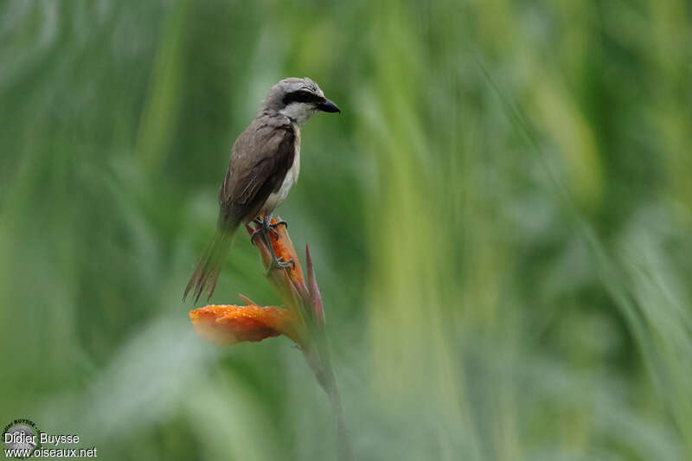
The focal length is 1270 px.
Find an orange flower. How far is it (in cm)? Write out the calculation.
Position in the image: (245, 323)
Endpoints: (190, 319), (299, 325)
Span in the image = √((299 - 190)² + (325 - 319)²) = 109 px
Actual span ≈ 6.5 cm
Depth = focal length × actual span / span in the image = 1270 × 6.5 / 109 = 75.7 cm
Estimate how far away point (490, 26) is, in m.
0.964
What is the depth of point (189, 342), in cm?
95.1
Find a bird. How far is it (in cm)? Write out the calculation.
Position in the image: (260, 172)
Endpoints: (196, 300), (307, 79)
Span in the image = √((307 - 196)² + (300 - 79)²) = 247 px
Actual span ≈ 19.1 cm
Depth = focal length × actual span / span in the image = 1270 × 19.1 / 247 = 98.2 cm
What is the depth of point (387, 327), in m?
0.741
